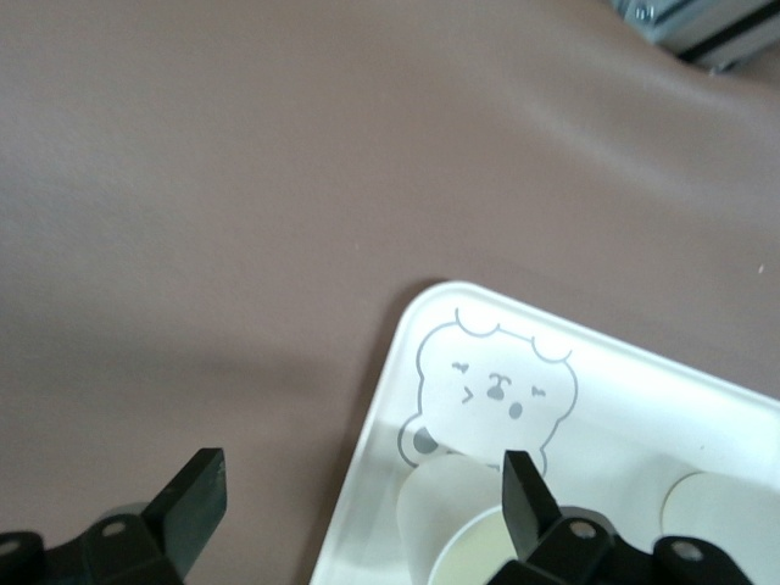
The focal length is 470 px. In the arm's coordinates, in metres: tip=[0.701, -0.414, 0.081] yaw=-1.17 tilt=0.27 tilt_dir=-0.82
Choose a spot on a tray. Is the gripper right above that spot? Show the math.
Tray: at (380, 407)
Where the gripper would land: (334, 419)
Error right in the image ≈ 0.024 m
Error up in the image ≈ 0.005 m
Image right, in the arm's axes = (cos(yaw), sin(yaw)) = (cos(-1.17), sin(-1.17)) = (0.390, -0.921)
Image up, in the arm's axes = (-sin(yaw), cos(yaw)) = (0.921, 0.390)
Move = error right × image right + error up × image up = 0.024 × (0.390, -0.921) + 0.005 × (0.921, 0.390) = (0.014, -0.020) m
Target = tip + move = (0.701, -0.414) + (0.014, -0.020) = (0.715, -0.434) m
Length of the move = √(0.014² + (-0.020)²) = 0.024 m
Lined up (within 0.02 m)? 0.024 ≥ 0.02, so no
